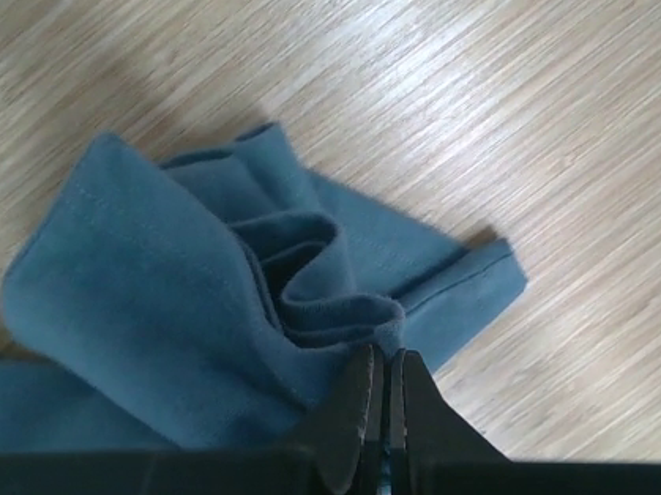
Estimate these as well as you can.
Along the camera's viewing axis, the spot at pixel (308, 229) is 7.8 in out.
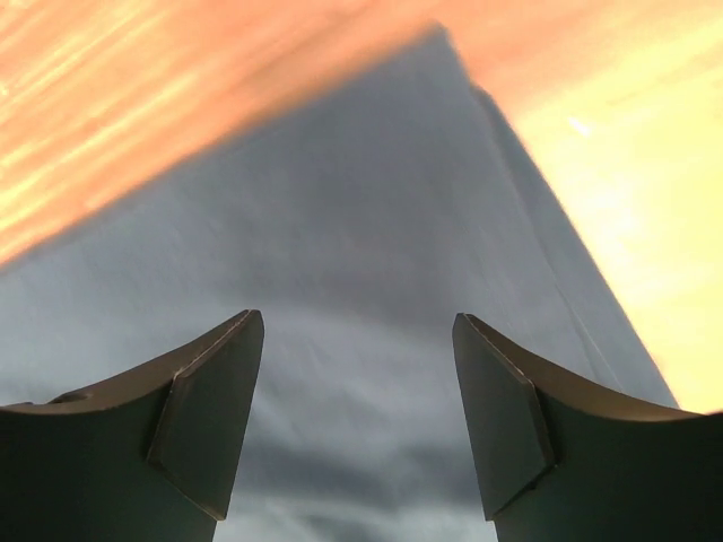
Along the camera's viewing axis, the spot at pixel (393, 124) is 6.0 in out.
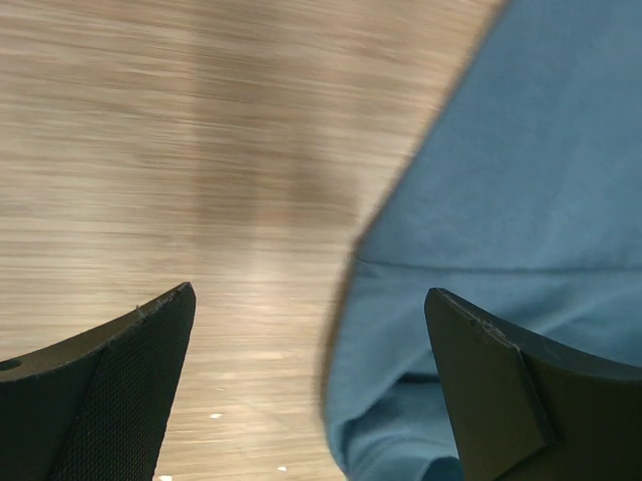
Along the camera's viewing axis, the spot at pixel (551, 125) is 7.4 in out.
